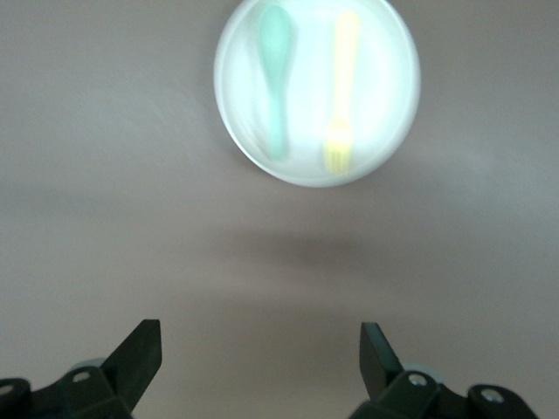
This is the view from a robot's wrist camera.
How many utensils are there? Two
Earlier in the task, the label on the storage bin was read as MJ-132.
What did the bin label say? The storage bin's label said MJ-132.
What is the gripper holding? Nothing
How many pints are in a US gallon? Eight pints
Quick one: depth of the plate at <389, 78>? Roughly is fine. ~14 inches
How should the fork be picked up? Gently, by the handle
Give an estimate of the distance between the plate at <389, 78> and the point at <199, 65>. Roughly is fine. ~8 inches
